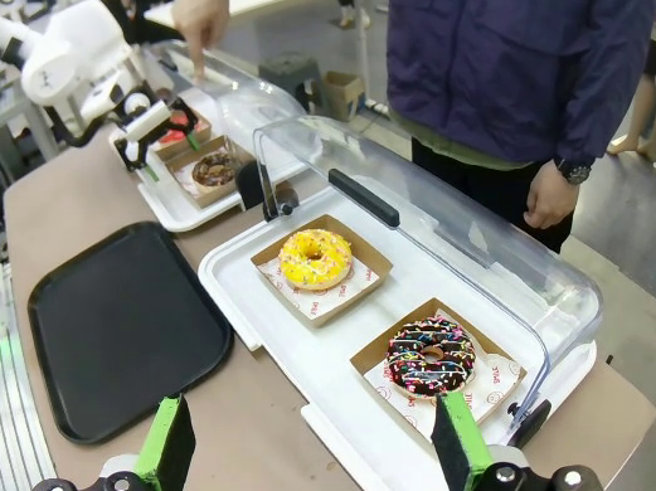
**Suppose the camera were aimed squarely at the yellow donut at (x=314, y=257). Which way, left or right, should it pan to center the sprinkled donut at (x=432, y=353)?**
right

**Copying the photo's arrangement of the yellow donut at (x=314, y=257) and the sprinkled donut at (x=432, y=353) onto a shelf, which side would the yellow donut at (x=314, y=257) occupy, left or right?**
left

